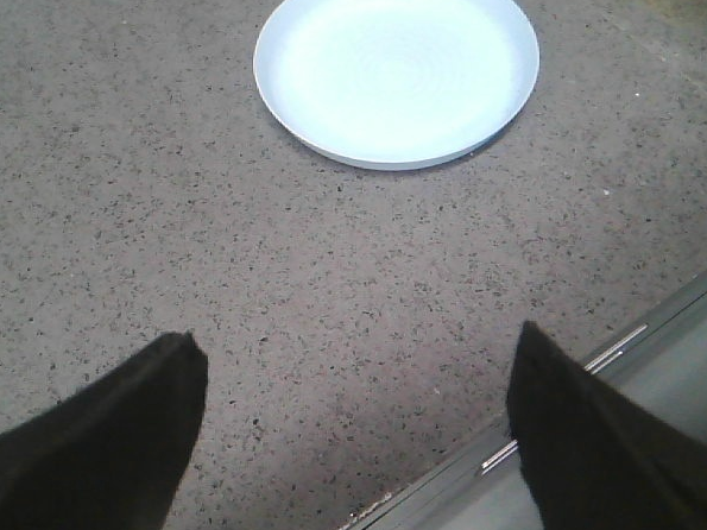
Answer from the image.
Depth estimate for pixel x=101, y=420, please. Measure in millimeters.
81
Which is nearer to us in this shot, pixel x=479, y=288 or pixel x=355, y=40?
pixel x=479, y=288
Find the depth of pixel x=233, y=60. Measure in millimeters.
408
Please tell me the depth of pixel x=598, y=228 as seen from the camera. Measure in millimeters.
327
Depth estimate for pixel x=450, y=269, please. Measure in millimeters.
320
